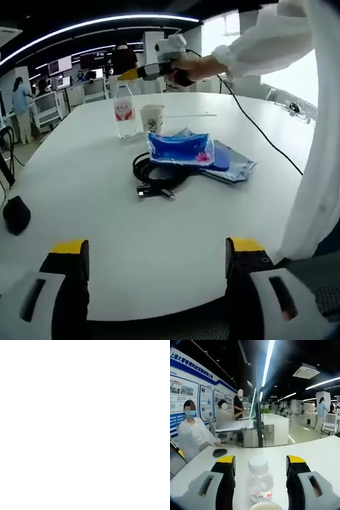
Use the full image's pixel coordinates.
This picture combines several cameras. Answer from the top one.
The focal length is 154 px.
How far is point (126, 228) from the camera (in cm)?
21.0
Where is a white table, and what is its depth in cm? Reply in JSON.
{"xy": [101, 240], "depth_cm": 19.3}
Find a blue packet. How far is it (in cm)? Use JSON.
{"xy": [181, 148], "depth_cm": 30.9}
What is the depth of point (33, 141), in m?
2.525
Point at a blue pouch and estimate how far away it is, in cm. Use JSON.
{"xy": [229, 162], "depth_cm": 31.3}
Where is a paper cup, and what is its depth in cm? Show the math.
Pixel: (152, 117)
Opposite edges: (141, 119), (163, 119)
Apparent size = 163 - 141 = 22 px
True size ≈ 6.1 cm
Distance from the camera = focal length * true size / apparent size = 154 * 6.1 / 22 = 42.7 cm
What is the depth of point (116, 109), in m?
0.360
